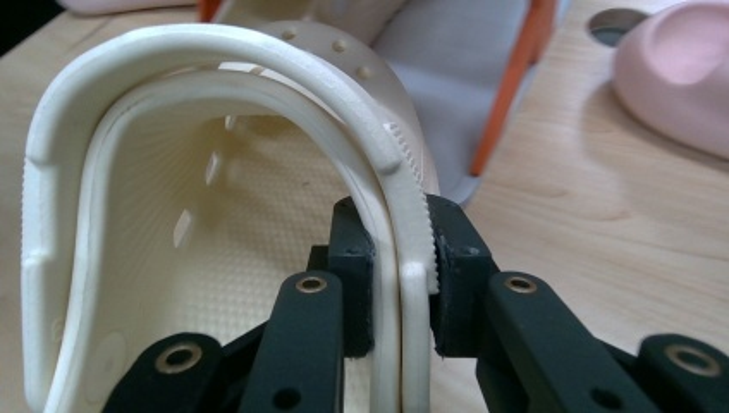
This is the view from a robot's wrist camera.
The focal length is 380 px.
What's the as-the-crow-flies distance from the surface at (463, 236) to the surface at (456, 57)?
Around 0.237 m.
What's the as-the-crow-flies distance from the surface at (117, 24) to the surface at (76, 351)?
Around 0.426 m.
What's the as-the-crow-flies distance from the surface at (49, 300) to the surface at (683, 76)?
Around 0.301 m.
How far off is the surface at (117, 24) from whoever took this picture?
Around 0.398 m.
Is the distance from the camera to the surface at (49, 300) smaller than the distance from the camera to the surface at (674, 124)? Yes or no?
Yes.
How far does the surface at (463, 236) lie from the point of view of this shot?
Around 0.082 m.
